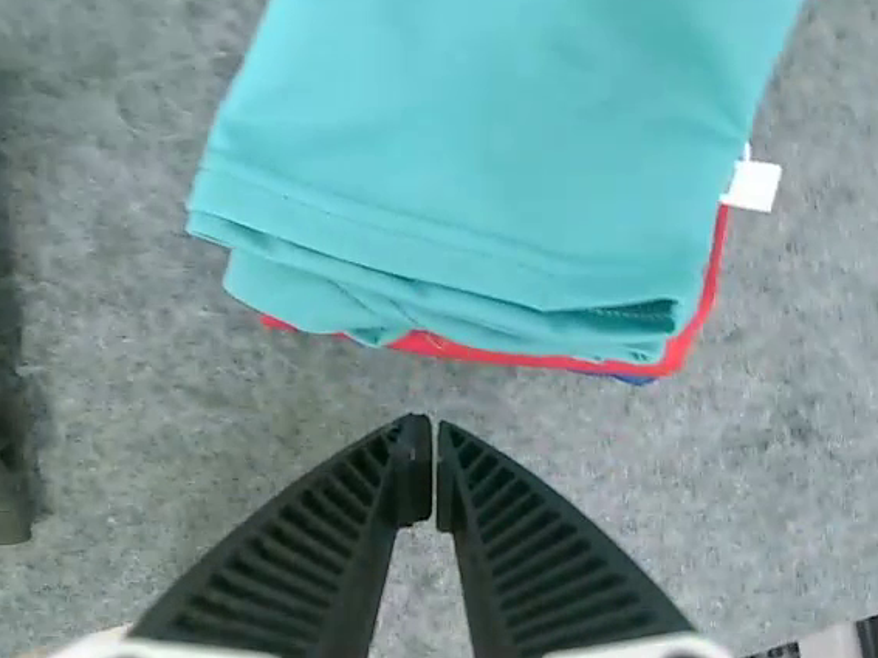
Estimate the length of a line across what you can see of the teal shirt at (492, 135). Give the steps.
Physical size: about 15.5 cm
Edges: (225, 99), (779, 174)
Apparent size = sqrt((779 - 225)^2 + (174 - 99)^2) = 559 px
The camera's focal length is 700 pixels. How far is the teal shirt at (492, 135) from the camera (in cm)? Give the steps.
Depth = focal length * physical size / apparent size = 700 * 15.5 / 559 = 19.4 cm
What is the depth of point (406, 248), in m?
0.195
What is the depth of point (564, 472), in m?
0.293
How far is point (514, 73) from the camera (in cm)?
19.2
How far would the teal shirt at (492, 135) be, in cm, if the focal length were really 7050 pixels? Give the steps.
Depth = focal length * physical size / apparent size = 7050 * 15.5 / 559 = 195.5 cm
